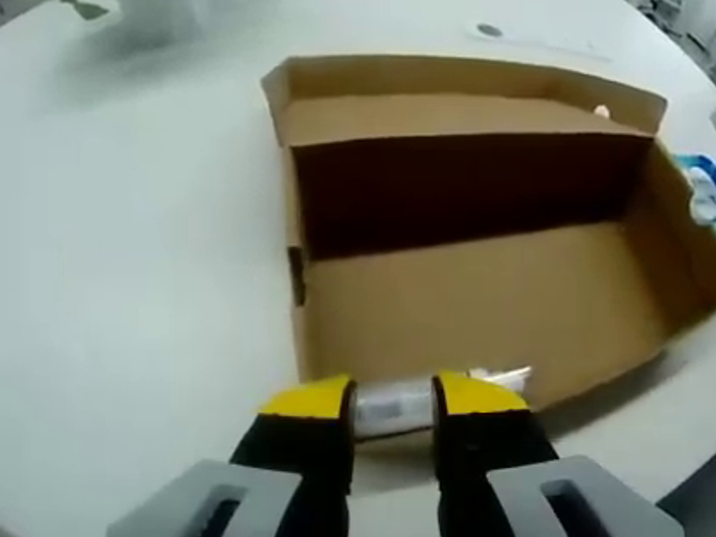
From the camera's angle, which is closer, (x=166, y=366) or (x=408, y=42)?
(x=166, y=366)

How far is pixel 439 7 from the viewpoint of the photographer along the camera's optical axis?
0.45 meters

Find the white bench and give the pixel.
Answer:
[71, 237]

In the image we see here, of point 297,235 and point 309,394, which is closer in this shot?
point 309,394

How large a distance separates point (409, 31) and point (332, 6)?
0.440 ft

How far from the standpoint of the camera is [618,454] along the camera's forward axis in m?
0.19

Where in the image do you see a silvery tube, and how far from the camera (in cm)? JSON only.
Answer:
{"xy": [399, 408], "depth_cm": 18.4}

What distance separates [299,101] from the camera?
0.997 ft

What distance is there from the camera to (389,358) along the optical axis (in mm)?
223

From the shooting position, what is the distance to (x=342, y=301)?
23.9 centimetres

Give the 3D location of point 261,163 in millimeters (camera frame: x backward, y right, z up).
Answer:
(-292, -83, 87)

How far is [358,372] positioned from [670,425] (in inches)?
10.11

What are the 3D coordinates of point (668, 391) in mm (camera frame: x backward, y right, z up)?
(-206, 247, -114)

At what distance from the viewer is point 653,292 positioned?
0.24m

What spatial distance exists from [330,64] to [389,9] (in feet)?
0.82

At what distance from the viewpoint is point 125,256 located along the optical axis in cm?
24.9

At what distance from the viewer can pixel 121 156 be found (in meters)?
0.29

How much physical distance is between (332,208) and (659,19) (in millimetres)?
5054

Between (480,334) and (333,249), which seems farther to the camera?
(333,249)
